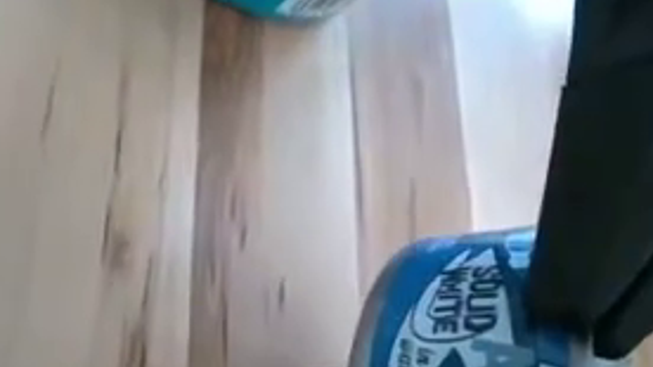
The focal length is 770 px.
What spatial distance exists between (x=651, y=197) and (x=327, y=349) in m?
0.097

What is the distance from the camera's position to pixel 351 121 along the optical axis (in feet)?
0.679

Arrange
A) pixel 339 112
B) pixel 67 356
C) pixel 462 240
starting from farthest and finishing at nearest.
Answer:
pixel 339 112 → pixel 67 356 → pixel 462 240

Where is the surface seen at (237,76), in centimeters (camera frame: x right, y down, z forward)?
(-2.0, -2.4, 18.8)

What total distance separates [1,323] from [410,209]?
0.109 meters

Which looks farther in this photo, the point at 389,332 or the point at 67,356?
the point at 67,356

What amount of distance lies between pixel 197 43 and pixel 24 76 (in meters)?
0.043

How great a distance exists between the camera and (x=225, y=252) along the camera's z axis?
0.165 m

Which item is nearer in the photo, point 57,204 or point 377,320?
point 377,320

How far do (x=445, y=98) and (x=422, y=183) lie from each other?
3.6cm

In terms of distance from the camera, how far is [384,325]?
4.19 inches

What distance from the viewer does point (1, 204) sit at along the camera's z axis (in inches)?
5.53

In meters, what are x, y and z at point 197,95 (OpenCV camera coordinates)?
(-0.028, -0.019, 0.178)

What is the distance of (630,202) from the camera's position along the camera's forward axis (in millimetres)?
89

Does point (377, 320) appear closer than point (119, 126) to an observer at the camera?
Yes

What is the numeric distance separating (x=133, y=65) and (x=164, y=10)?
1.8 cm

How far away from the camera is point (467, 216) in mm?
222

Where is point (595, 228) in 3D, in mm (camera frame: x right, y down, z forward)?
(33, 5, 92)

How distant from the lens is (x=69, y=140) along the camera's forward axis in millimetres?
154

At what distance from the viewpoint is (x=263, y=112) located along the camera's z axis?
0.189m

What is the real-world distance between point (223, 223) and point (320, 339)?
0.033 meters

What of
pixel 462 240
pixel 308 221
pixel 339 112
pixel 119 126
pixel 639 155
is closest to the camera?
pixel 639 155

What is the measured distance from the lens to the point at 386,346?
104 mm
